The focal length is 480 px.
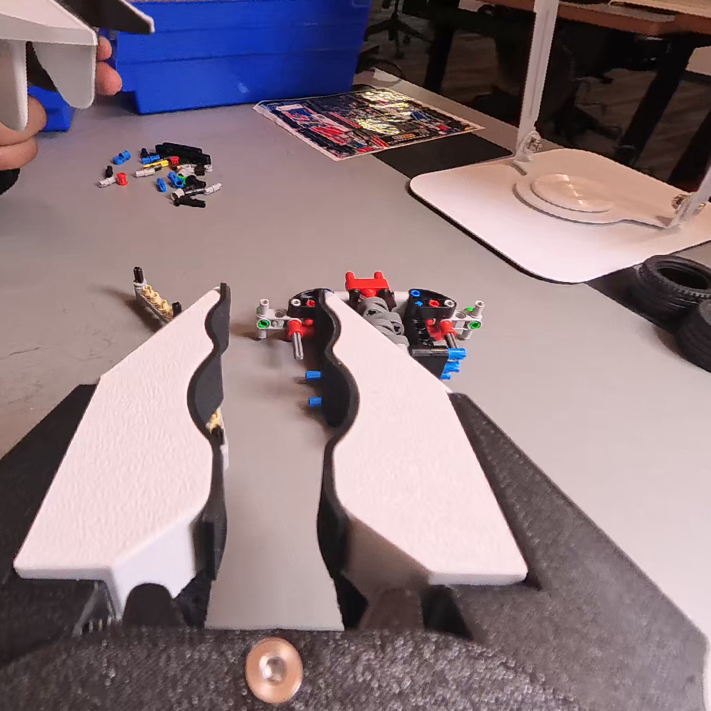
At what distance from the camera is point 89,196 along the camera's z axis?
0.335 m

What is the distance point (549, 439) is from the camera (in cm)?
23.7

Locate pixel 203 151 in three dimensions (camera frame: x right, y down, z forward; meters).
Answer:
(-0.146, -0.192, 0.417)

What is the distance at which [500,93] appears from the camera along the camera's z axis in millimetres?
1983

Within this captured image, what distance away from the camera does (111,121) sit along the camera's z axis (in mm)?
446

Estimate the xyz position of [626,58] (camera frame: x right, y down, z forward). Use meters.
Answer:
(0.845, -0.974, 1.681)

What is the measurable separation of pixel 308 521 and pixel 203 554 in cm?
11.9

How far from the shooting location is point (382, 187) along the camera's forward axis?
0.409 meters

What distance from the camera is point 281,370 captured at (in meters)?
0.240

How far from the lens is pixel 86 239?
0.967ft

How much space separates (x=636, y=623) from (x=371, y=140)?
489 mm

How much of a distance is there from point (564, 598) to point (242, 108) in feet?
1.872

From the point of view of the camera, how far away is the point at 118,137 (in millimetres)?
419

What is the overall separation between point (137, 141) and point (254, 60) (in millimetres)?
170

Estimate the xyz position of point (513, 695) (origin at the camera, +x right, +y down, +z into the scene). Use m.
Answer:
(0.015, 0.034, 0.053)

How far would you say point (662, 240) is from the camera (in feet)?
1.268
